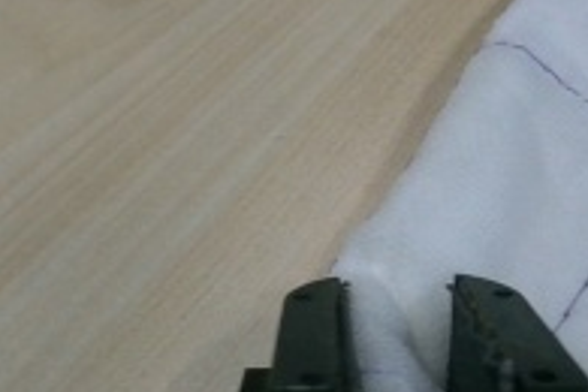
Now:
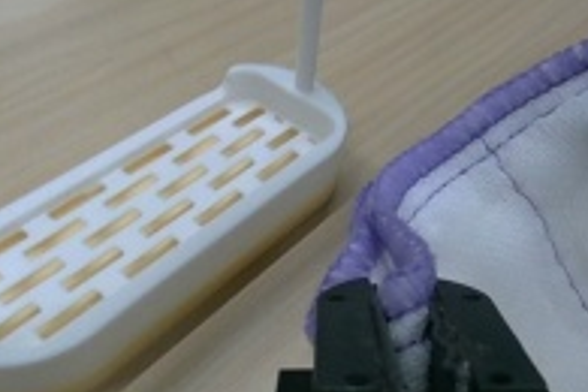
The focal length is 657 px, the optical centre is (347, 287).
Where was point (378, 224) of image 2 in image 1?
moved
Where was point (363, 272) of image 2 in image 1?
moved
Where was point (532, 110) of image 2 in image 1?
moved
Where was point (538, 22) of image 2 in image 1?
out of view
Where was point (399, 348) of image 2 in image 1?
moved
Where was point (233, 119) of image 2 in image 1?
out of view
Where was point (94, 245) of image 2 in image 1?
out of view
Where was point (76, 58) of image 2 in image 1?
out of view
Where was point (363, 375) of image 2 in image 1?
on the gripper
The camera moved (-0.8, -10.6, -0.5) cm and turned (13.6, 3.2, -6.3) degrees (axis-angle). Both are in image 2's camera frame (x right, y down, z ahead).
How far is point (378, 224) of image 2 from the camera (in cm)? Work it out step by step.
In image 1: it moved, so can't triangulate
Depth ≈ 11.6 cm
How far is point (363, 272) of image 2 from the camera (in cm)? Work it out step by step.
In image 1: it moved, so can't triangulate
Depth ≈ 11.2 cm
